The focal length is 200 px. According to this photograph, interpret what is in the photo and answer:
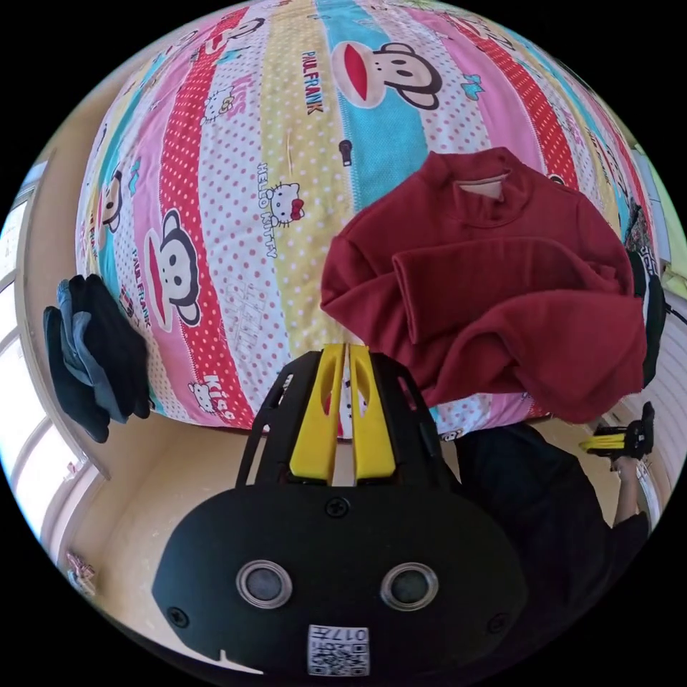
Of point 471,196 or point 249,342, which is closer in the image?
point 471,196

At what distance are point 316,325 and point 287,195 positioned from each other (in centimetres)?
18.0

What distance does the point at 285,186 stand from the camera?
0.651 ft

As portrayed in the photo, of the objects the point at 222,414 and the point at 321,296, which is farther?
the point at 222,414

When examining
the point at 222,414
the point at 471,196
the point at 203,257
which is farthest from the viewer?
the point at 222,414

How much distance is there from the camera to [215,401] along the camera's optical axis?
35.1 cm

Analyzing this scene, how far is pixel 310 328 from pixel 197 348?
0.228 meters

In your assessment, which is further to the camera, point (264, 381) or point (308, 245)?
point (264, 381)

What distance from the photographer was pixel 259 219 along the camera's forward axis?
0.218 metres

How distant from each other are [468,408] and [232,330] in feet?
1.361

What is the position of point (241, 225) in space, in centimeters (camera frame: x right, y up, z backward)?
(-14.2, 17.1, -22.1)

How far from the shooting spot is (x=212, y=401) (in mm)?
353

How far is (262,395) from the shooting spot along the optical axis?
33.4 centimetres

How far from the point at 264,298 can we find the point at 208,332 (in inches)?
5.13

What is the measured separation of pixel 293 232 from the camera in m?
0.226

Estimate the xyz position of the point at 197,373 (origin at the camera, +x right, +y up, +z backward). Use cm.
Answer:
(-29.0, -4.5, -33.2)

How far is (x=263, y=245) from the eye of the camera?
23.4 cm

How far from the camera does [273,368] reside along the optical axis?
0.310m

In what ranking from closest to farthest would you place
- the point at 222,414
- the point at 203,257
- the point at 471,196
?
the point at 471,196, the point at 203,257, the point at 222,414

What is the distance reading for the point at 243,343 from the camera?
29.7 centimetres

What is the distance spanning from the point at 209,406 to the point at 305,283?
1.106ft

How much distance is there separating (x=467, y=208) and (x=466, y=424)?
34.6 cm

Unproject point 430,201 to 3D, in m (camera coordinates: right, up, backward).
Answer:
(0.100, 0.177, -0.188)
